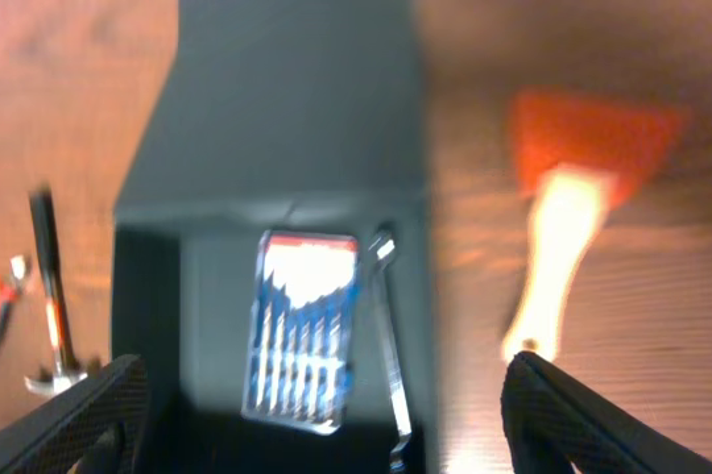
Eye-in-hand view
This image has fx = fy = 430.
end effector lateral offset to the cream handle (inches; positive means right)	6.7
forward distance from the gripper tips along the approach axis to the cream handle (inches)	7.1
